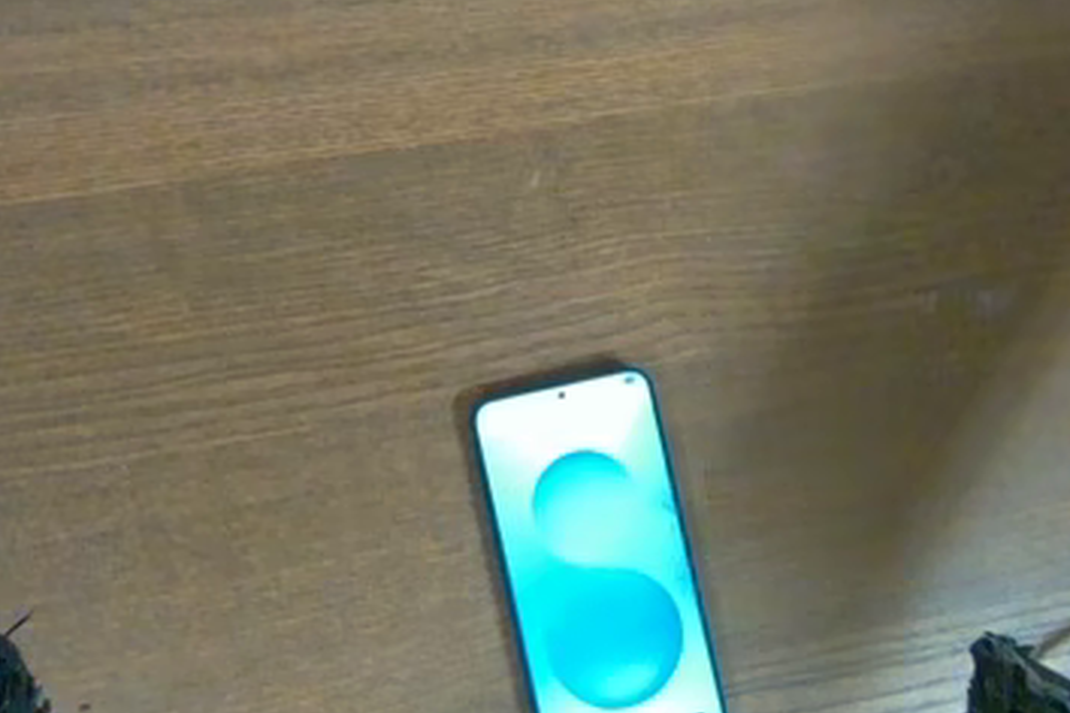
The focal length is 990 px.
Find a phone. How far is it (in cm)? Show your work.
Pixel: (581, 484)
Opposite edges: (511, 599), (691, 559)
Apparent size = √((691 − 511)² + (599 − 559)²) = 184 px
Real size ≈ 7.4 cm
Distance = focal length × real size ÷ apparent size = 990 × 7.4 ÷ 184 = 39.8 cm
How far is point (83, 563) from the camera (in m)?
0.363
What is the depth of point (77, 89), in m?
0.380
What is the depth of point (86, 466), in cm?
36.7
